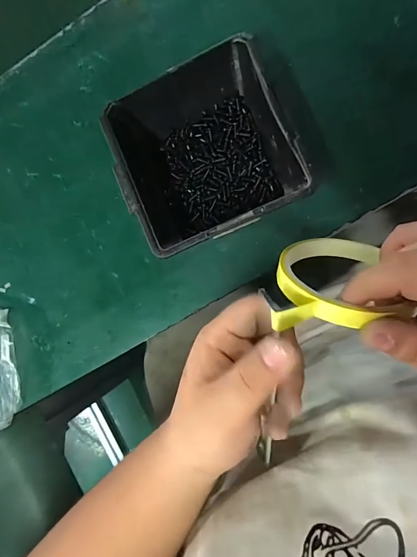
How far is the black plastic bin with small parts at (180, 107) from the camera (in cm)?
25.2
